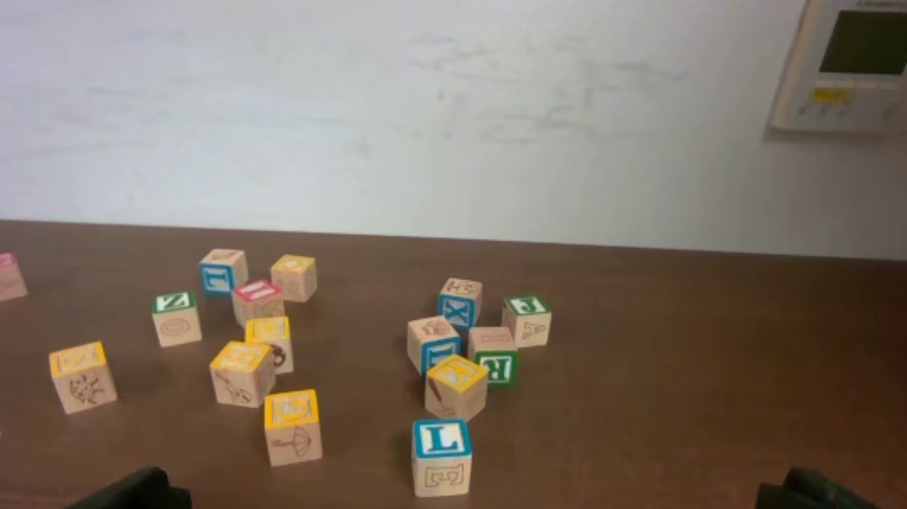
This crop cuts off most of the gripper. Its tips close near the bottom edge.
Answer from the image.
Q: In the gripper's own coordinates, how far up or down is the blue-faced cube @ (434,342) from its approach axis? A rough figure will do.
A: 5 in down.
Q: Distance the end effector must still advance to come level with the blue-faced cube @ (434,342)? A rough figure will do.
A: About 11 in.
